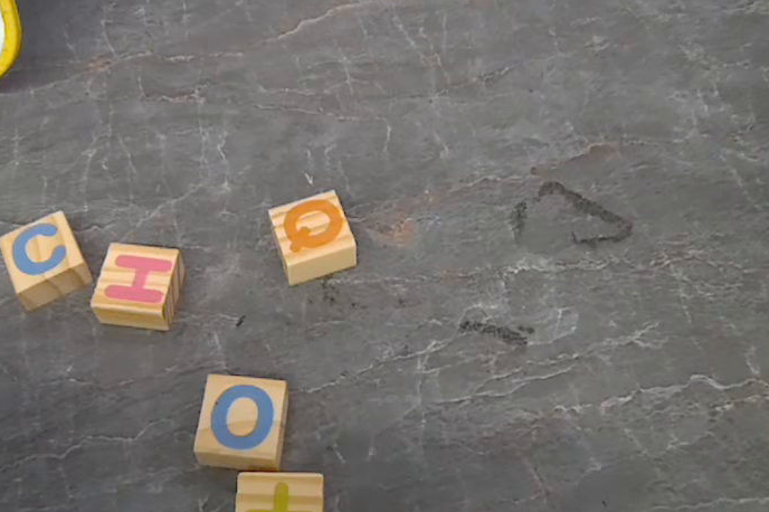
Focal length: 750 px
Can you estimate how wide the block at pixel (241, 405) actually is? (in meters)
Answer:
~0.031 meters
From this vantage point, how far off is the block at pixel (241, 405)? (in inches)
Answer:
~10.9 inches
